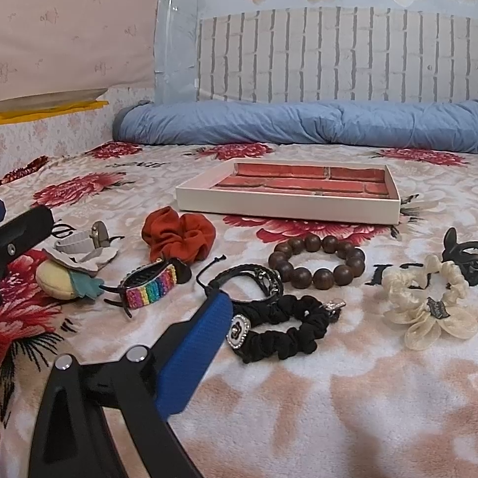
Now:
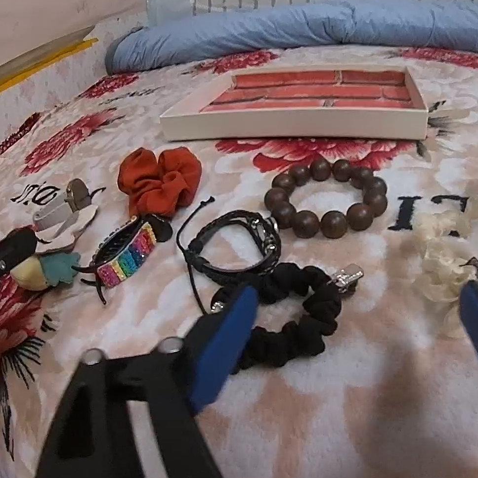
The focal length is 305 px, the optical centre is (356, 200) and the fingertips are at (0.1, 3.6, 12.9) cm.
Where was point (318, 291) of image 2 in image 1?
[312, 311]
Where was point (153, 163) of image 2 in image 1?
[176, 221]
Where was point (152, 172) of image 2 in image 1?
[175, 228]
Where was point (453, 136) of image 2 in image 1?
[422, 222]
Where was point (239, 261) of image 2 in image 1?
[248, 298]
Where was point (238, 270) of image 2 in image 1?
[249, 301]
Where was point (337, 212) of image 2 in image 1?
[326, 269]
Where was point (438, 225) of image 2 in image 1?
[402, 276]
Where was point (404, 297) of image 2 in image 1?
[376, 325]
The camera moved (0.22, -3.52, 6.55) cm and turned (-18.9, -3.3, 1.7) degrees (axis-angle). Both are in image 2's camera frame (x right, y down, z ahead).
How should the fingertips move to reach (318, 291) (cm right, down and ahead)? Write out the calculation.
Same point in image 1: (312, 311)
Lens distortion: small
Without the rotation = (312, 311) rotated by (18.9, 3.3, -1.7) degrees = (334, 206)
Parallax in y = 206 - 291 = -85 px
Pixels from centre = 206 - 200 = 6 px
Depth = (focal length · move down - pixels from centre · move ahead) / parallax = (305 · (-3.52) - 6 · 6.55) / (-85) = (-1073.6 - 39.3) / (-85) = -1112.9 / (-85) = 13.1 cm
Right of the camera ≈ -1.7 cm
Down from the camera ≈ 4.1 cm
Offset = (right, down, depth) - fingertips = (-1.7, 4.1, 13.1) - (0.1, 3.6, 12.9) = (-1.8, 0.5, 0.2) cm
Would closing now pinch that exact spot? yes
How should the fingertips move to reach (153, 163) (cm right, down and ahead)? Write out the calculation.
Same point in image 1: (176, 221)
Lens distortion: too large to triangulate
Depth by eye ≈ 22.6 cm
Right of the camera ≈ -18.0 cm
Down from the camera ≈ -3.2 cm
Offset = (right, down, depth) - fingertips = (-18.0, -3.2, 22.6) - (0.1, 3.6, 12.9) = (-18.1, -6.8, 9.7) cm
Would closing now pinch that exact spot? no
